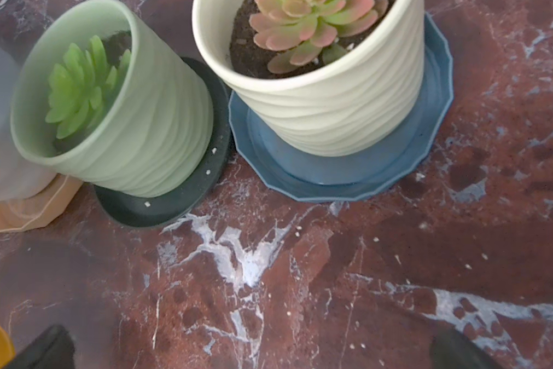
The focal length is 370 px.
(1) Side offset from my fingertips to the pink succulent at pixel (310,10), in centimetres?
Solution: Roughly 2.6 cm to the right.
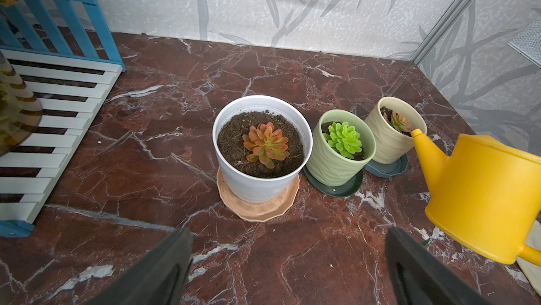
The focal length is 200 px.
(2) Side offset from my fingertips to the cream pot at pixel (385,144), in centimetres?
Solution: Roughly 19.2 cm to the right.
